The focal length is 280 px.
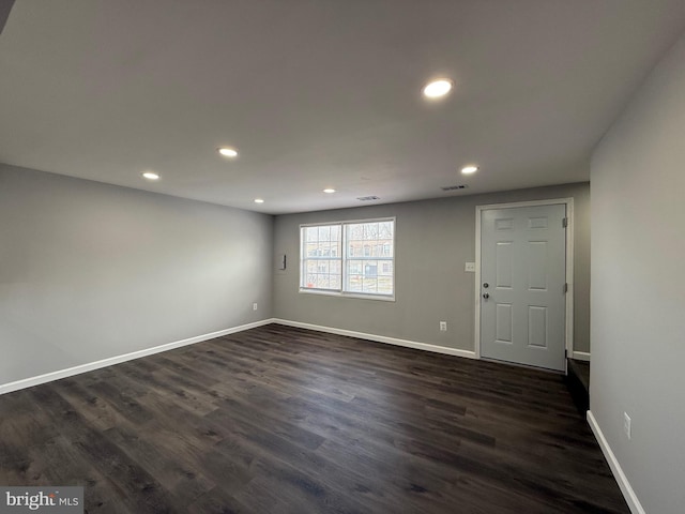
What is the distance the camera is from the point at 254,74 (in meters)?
1.39

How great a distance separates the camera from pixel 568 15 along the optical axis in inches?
40.7

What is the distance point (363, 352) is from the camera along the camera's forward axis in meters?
4.18

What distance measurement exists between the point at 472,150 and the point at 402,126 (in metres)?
0.79

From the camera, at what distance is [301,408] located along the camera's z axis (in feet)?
8.65

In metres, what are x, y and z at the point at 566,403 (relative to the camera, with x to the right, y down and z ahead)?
(2.20, 1.43, 2.71)

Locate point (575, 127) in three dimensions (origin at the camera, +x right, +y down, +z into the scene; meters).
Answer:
(1.64, -0.91, 1.95)

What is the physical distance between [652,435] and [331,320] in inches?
169

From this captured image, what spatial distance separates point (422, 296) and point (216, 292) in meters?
3.58

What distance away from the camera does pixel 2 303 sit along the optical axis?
114 inches

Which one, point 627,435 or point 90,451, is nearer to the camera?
point 627,435

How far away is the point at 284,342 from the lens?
4.70 metres

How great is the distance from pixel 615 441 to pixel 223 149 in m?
3.59

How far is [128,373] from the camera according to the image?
3.43 m

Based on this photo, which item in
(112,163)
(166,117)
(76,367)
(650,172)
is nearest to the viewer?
(650,172)

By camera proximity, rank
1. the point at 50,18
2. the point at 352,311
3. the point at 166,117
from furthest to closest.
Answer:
the point at 352,311, the point at 166,117, the point at 50,18

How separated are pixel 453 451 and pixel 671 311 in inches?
62.2

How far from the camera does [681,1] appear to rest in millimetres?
973

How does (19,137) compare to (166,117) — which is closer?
(166,117)

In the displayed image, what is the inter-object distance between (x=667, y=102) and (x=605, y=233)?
1014 mm

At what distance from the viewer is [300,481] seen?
177 cm

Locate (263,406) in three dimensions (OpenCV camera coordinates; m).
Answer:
(-0.76, 1.44, 2.67)

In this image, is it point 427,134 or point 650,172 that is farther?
point 427,134
